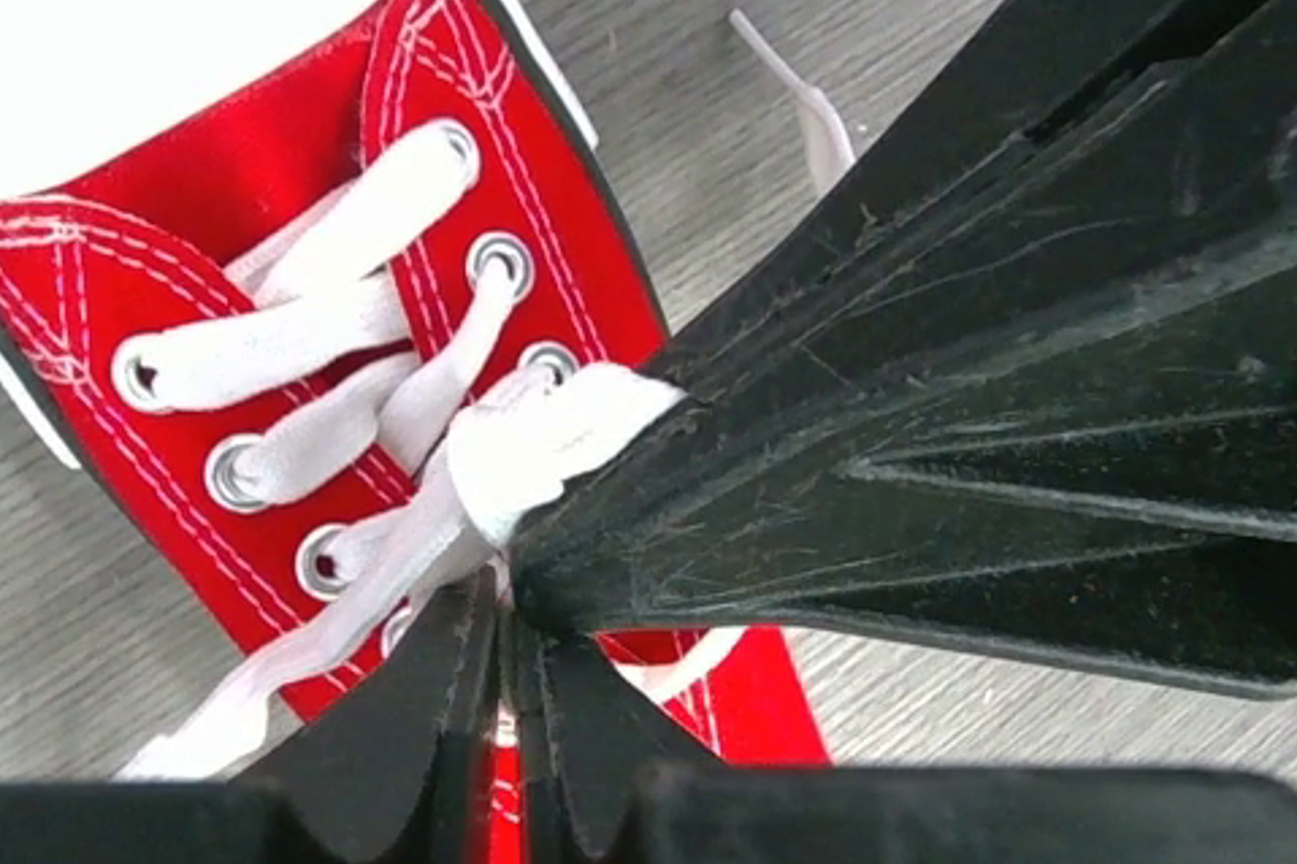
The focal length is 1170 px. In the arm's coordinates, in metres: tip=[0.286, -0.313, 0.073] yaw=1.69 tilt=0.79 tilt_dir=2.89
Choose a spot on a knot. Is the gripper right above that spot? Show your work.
Knot: at (567, 432)
Where the gripper would land: (388, 516)
Error right in the picture ≈ -0.006 m (measured in the arm's xy plane; from this camera angle, the point appears right of the landing spot)
Error up in the picture ≈ 0.026 m
Picture right, in the arm's axes = (cos(yaw), sin(yaw)) = (cos(1.69), sin(1.69)) = (-0.119, 0.993)
Picture up, in the arm's axes = (-sin(yaw), cos(yaw)) = (-0.993, -0.119)
Move = error right × picture right + error up × picture up = -0.006 × (-0.119, 0.993) + 0.026 × (-0.993, -0.119) = (-0.025, -0.009) m
New position = tip + move = (0.286, -0.313) + (-0.025, -0.009) = (0.261, -0.322) m
Length of the move = √((-0.025)² + (-0.009)²) = 0.027 m
Lined up (within 0.02 m)? 0.027 ≥ 0.02, so no
